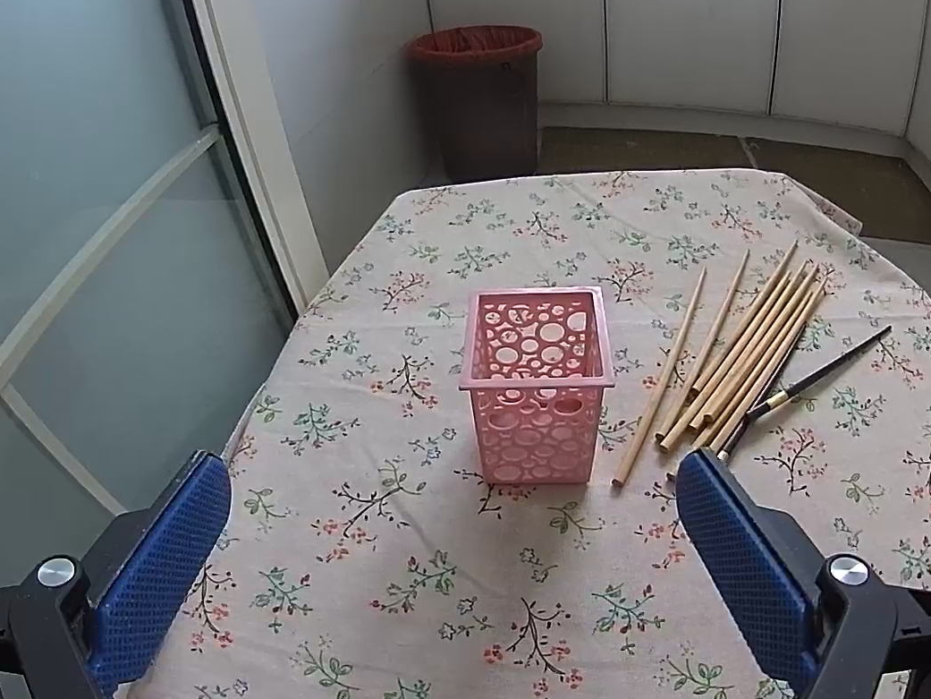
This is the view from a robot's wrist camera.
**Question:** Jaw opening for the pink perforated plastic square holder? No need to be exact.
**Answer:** Close to 0.07 m.

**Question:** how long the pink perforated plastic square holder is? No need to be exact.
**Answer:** Roughly 0.12 m at its longest.

